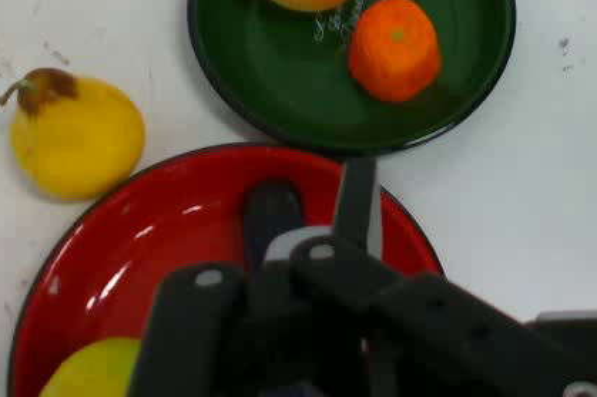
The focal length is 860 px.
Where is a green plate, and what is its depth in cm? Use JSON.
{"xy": [275, 63], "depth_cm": 59.1}
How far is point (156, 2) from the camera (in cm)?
60.4
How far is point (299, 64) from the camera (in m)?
0.59
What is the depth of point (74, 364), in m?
0.42
